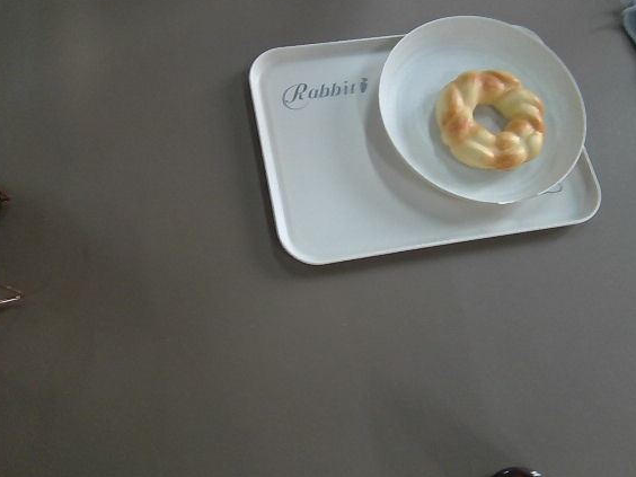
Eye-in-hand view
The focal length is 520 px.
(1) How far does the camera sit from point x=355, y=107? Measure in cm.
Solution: Approx. 50.8 centimetres
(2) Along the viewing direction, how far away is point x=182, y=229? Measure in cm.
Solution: Approx. 45.6 centimetres
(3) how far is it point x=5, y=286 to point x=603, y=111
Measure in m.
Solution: Approx. 0.592 metres
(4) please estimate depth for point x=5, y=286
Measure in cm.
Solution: Approx. 42.3 centimetres
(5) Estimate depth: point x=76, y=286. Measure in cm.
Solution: Approx. 43.1 centimetres
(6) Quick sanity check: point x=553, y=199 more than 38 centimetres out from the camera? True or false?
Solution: True
